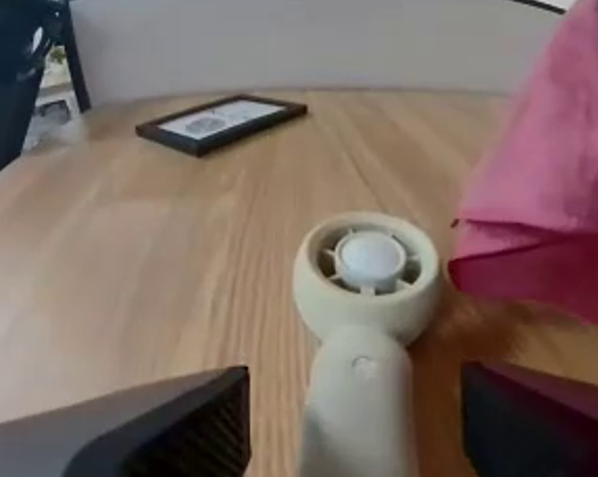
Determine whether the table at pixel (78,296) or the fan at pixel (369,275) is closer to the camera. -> The fan.
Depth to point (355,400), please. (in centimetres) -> Roughly 10.2 centimeters.
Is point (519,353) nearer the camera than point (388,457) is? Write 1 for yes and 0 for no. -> 0
